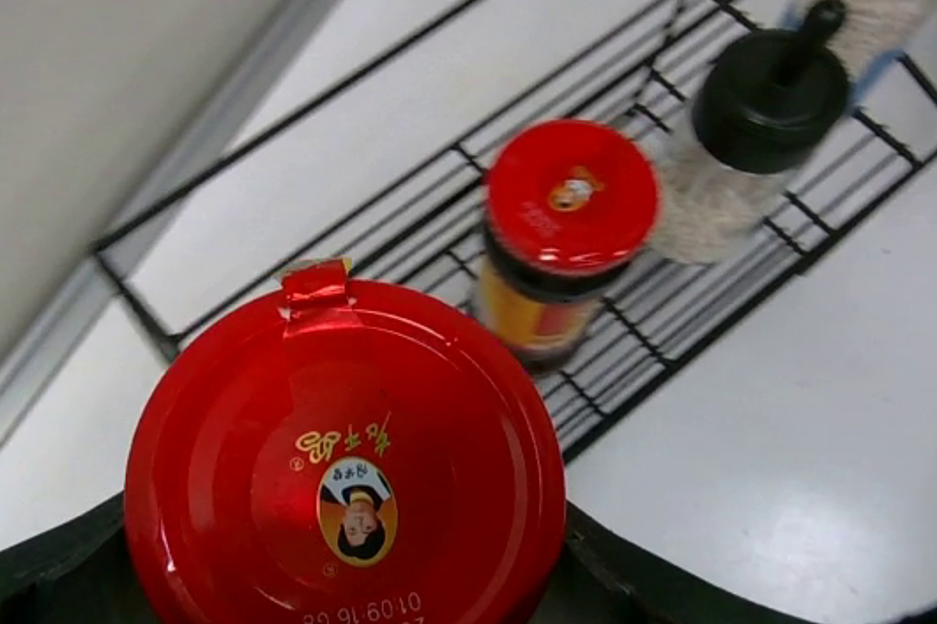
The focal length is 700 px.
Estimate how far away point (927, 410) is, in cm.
51.4
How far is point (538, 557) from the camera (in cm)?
10.2
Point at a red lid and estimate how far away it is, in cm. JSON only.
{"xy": [347, 481], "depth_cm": 10.1}
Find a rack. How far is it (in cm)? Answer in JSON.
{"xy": [412, 234], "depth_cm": 56.6}
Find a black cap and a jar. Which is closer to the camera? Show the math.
Black cap: pixel (775, 92), depth: about 30.0 cm
Jar: pixel (570, 186), depth: about 26.6 cm
Compare the depths: 26.6 < 30.0
Answer: jar
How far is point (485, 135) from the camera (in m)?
0.592
